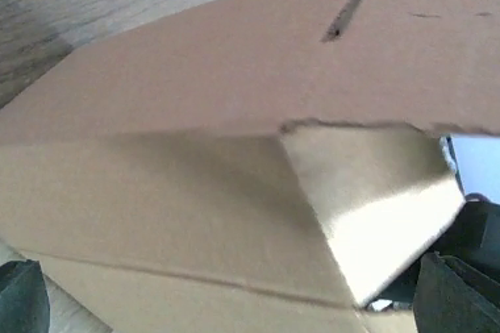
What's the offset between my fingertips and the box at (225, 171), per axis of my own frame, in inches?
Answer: 0.1 inches to the left, 0.5 inches up and 0.8 inches forward in the hand's frame.
